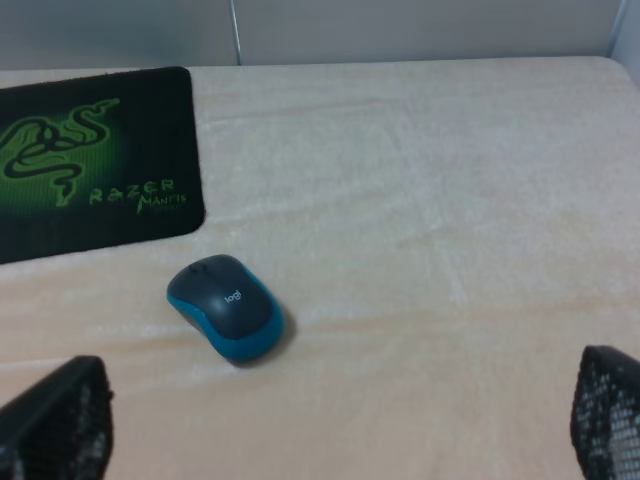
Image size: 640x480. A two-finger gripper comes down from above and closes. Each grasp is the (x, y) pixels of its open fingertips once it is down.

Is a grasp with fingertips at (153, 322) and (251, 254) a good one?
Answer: Yes

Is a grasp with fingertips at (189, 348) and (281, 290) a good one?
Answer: Yes

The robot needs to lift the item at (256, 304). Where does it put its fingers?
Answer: [[184, 340], [270, 279]]

